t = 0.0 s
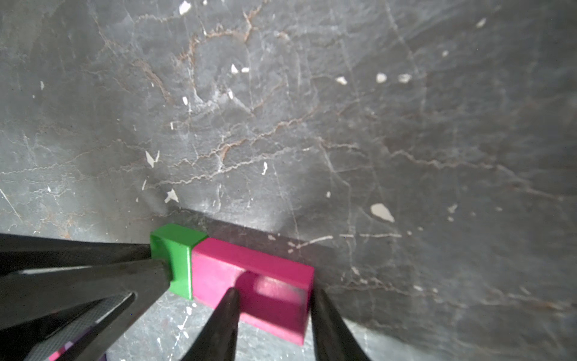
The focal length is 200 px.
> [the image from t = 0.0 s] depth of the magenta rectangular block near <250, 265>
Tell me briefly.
It's about 9.2 cm away.
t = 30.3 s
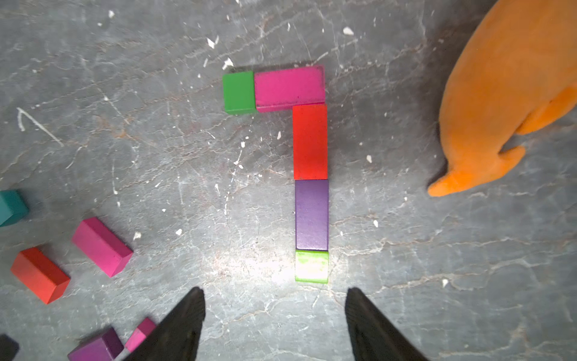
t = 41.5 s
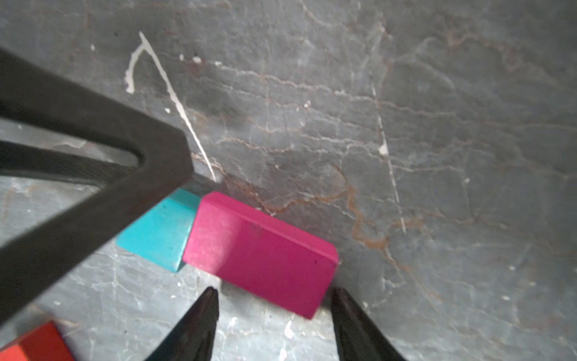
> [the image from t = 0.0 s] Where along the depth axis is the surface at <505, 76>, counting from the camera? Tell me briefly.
Depth: 6.2 cm.
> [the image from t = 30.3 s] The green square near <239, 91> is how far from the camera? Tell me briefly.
The camera is 18.0 cm from the green square near <239, 91>.
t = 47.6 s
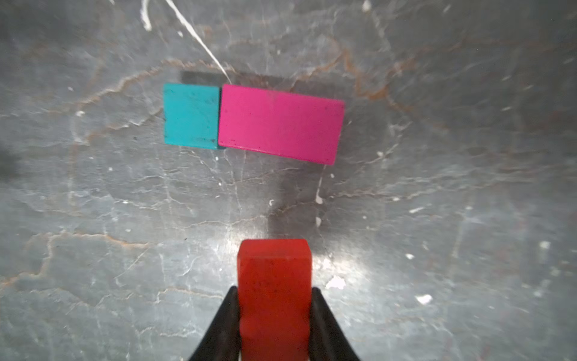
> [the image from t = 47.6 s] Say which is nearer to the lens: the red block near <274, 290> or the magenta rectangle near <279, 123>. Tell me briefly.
Going with the red block.
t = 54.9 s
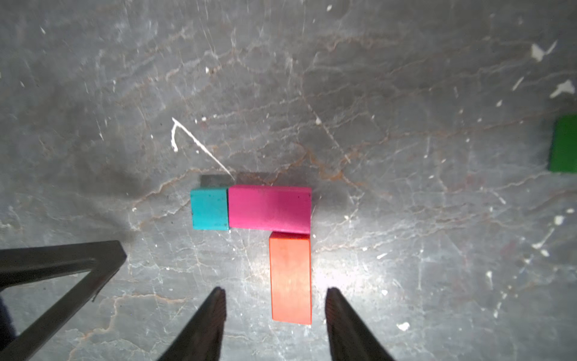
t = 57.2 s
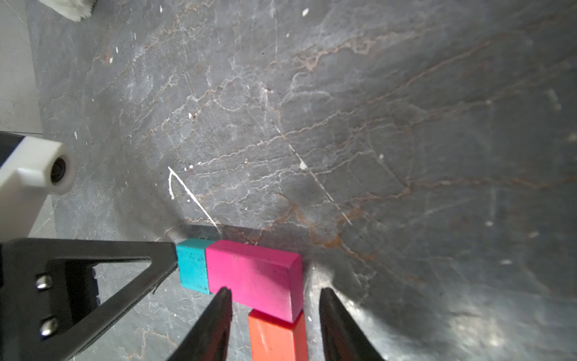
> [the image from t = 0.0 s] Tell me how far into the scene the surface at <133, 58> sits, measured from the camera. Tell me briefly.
It's about 11.3 cm away.
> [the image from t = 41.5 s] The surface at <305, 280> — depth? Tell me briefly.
Roughly 8.1 cm.
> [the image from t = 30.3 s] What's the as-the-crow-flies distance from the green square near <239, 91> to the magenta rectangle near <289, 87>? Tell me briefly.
Just about 4.5 cm.
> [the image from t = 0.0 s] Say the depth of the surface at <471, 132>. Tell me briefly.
6.7 cm or so.
